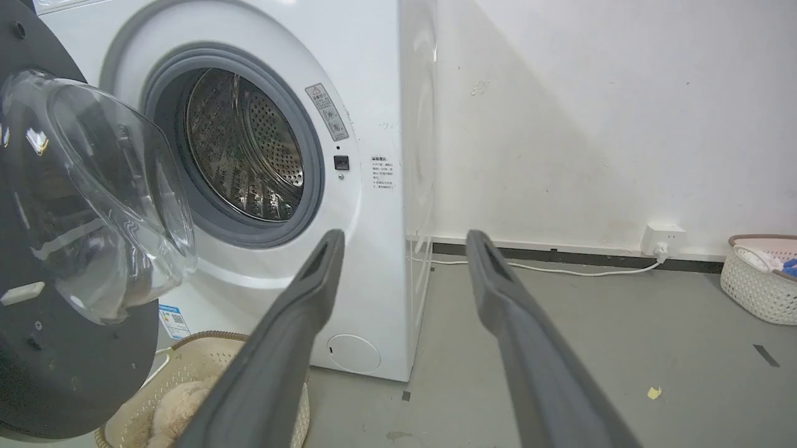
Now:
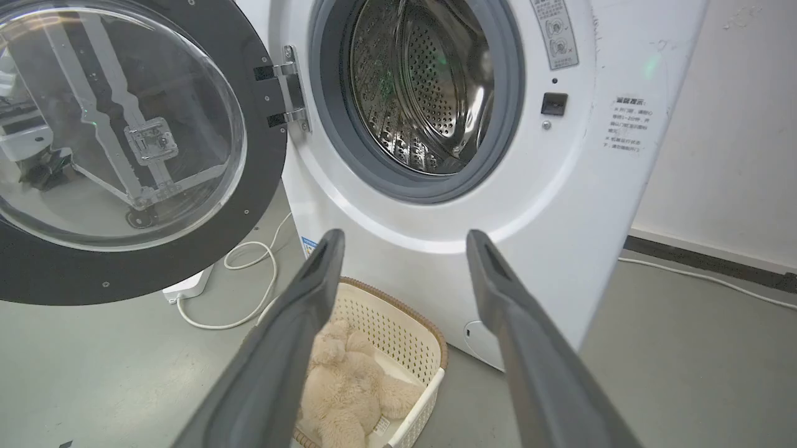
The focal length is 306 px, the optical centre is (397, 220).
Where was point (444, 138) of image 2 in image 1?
[295, 187]
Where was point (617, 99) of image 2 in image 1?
[372, 158]
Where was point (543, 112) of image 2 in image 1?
[336, 168]
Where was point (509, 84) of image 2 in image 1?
[310, 151]
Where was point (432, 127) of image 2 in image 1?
[283, 179]
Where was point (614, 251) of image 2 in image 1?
[401, 260]
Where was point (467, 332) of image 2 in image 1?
[329, 349]
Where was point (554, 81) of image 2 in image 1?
[338, 148]
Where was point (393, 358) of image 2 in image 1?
hidden
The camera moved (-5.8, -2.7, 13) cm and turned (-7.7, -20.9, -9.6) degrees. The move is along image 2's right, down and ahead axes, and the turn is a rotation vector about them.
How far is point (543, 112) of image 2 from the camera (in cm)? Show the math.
Match in image 1: (336, 168)
Lens distortion: small
With the camera's turn undone = (336, 168) rotated by (7.7, 20.9, 9.6) degrees = (462, 124)
Parallax in x = 462 - 543 = -81 px
Pixels from centre = 462 - 397 = 65 px
Depth = (focal length * move right - pixels from centre * move ahead) / parallax = (306 * (-5.8) - 65 * 13) / (-81) = (-1774.8 - 845) / (-81) = -2619.8 / (-81) = 32.3 cm
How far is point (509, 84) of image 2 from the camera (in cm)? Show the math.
Match in image 1: (310, 151)
Lens distortion: small
With the camera's turn undone = (310, 151) rotated by (7.7, 20.9, 9.6) degrees = (439, 104)
Parallax in x = 439 - 509 = -70 px
Pixels from centre = 439 - 397 = 42 px
Depth = (focal length * move right - pixels from centre * move ahead) / parallax = (306 * (-5.8) - 42 * 13) / (-70) = (-1774.8 - 546) / (-70) = -2320.8 / (-70) = 33.2 cm
